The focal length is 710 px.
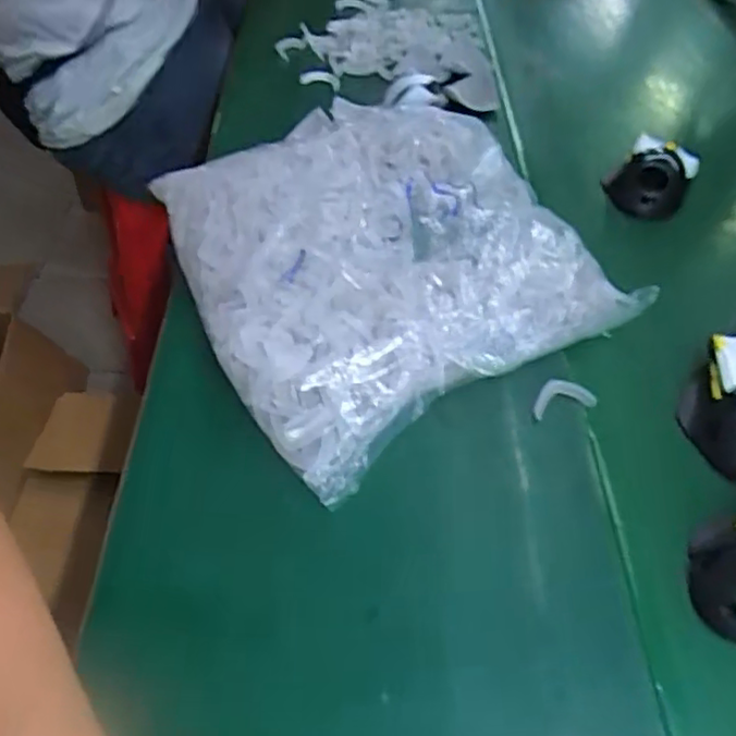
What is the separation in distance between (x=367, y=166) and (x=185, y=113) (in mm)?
521

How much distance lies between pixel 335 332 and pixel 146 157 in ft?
2.261

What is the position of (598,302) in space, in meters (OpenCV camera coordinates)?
(0.171, -0.049, 0.524)

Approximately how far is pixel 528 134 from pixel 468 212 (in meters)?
0.406

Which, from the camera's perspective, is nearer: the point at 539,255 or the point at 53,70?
the point at 539,255

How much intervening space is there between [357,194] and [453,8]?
1.640ft

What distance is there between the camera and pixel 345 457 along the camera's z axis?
43.9 cm

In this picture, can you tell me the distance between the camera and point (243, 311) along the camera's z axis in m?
0.505

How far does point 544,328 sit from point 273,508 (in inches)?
9.01

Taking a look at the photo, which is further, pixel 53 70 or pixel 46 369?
pixel 46 369

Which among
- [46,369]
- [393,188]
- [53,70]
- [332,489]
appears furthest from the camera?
[46,369]

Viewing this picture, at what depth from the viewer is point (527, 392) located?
0.471 m

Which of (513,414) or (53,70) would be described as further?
(53,70)

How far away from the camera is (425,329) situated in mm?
481

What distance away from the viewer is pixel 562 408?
477mm

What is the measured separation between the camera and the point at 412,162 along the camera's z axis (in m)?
0.637

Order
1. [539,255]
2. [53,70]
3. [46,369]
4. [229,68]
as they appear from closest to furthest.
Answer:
[539,255]
[229,68]
[53,70]
[46,369]

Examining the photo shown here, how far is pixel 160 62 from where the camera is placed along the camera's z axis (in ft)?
3.362

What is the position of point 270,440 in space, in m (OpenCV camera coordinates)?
(-0.063, 0.047, 0.458)

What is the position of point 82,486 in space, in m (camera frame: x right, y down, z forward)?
(-0.411, 0.170, 1.015)

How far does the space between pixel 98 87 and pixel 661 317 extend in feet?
3.234

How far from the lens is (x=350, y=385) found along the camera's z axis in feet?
1.481

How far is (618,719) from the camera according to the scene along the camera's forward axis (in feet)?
1.191
